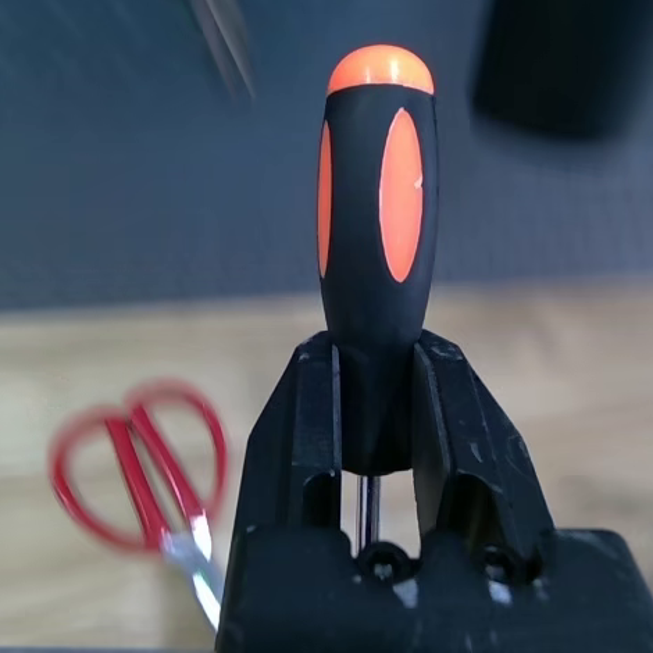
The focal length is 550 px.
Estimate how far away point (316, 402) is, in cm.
10.0
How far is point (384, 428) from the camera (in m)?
0.12
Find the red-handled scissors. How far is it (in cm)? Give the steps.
Position in the image: (131, 424)
Edge pixels: (123, 549), (220, 422)
Apparent size = sqrt((220 - 123)^2 + (549 - 422)^2) = 160 px
Real size: about 8.0 cm
Depth = focal length * real size / apparent size = 550 * 8.0 / 160 = 27.5 cm
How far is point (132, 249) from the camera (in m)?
0.31
